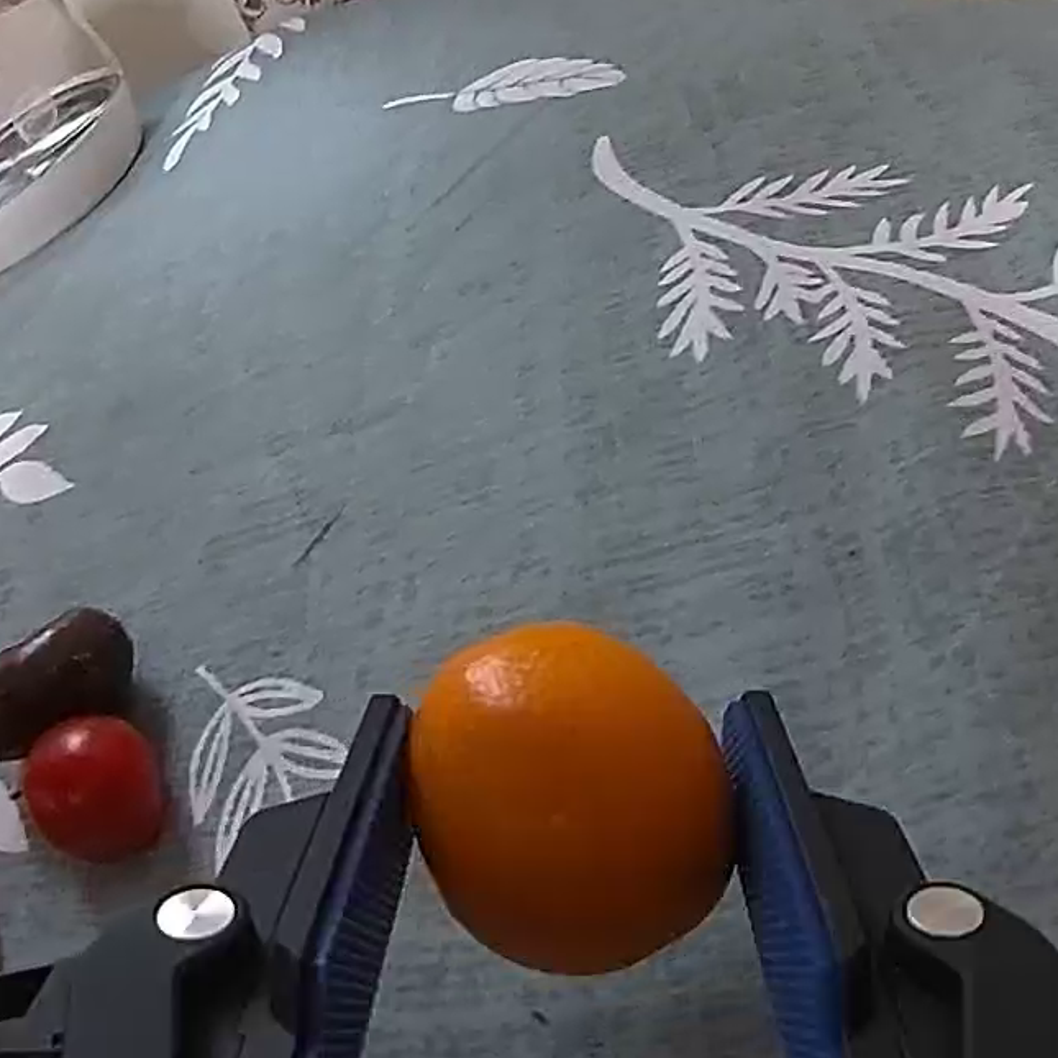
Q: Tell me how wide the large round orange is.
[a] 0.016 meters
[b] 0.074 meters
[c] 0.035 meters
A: [c] 0.035 meters
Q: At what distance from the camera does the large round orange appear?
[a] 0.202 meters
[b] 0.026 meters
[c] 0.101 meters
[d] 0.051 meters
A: [c] 0.101 meters
